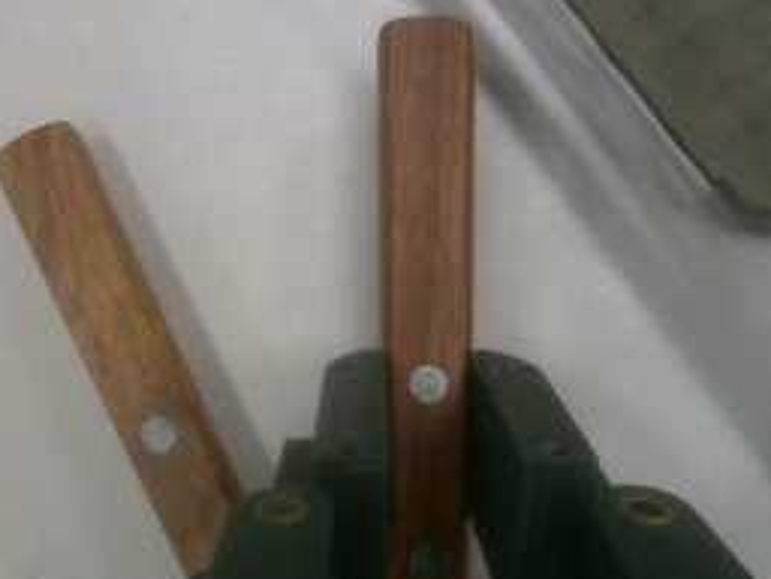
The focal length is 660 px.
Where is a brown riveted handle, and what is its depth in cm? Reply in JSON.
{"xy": [43, 167], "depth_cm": 11.5}
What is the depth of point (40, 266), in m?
0.115
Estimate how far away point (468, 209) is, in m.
0.087
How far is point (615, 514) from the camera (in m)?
0.067
